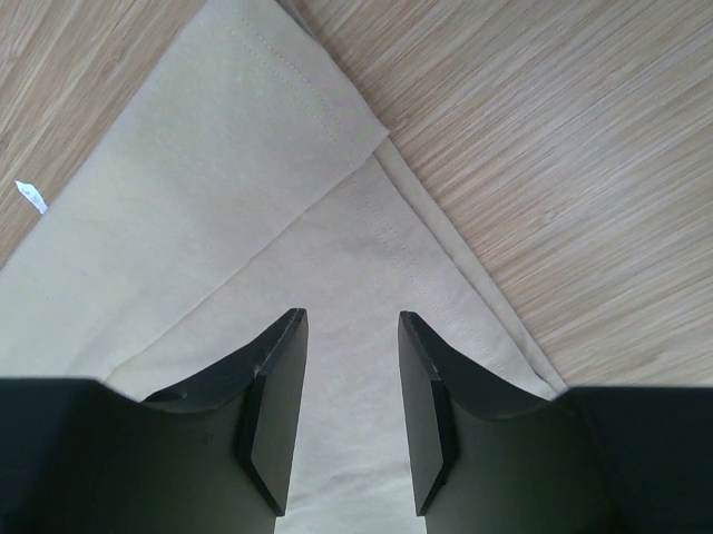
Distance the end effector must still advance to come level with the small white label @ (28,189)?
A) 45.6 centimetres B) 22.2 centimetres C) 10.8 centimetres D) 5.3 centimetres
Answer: C) 10.8 centimetres
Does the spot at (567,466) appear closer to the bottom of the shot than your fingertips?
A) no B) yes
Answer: B) yes
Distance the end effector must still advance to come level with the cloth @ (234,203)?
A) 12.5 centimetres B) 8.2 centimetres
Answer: B) 8.2 centimetres
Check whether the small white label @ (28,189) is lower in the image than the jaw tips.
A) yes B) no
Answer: B) no
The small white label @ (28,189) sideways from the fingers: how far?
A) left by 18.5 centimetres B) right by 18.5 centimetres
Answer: A) left by 18.5 centimetres
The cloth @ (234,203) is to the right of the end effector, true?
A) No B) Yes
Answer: A) No
